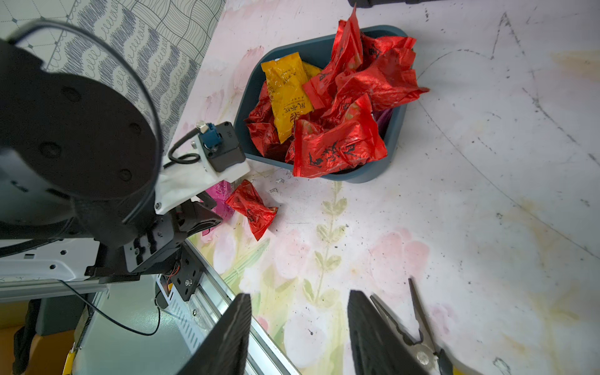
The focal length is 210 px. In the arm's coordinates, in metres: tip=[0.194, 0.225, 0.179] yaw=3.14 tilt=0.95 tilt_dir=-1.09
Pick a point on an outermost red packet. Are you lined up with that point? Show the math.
Outermost red packet: pixel (244, 201)
Going straight down, the gripper lands at: (382, 281)
Offset right in the picture ≈ -0.180 m
Offset up in the picture ≈ 0.101 m
Picture right, in the arm's axes = (cos(yaw), sin(yaw)) = (cos(3.14), sin(3.14)) = (-1.000, 0.002)
Picture up, in the arm's axes = (-sin(yaw), cos(yaw)) = (-0.002, -1.000)
Move = offset right × picture right + offset up × picture up = -0.180 × (-1.000, 0.002) + 0.101 × (-0.002, -1.000) = (0.180, -0.101) m
New position = tip + move = (0.194, 0.225) + (0.180, -0.101) = (0.374, 0.124) m
Distance to move = √(0.180² + (-0.101)²) = 0.206 m
Lined up (within 0.02 m)? 0.206 ≥ 0.02, so no
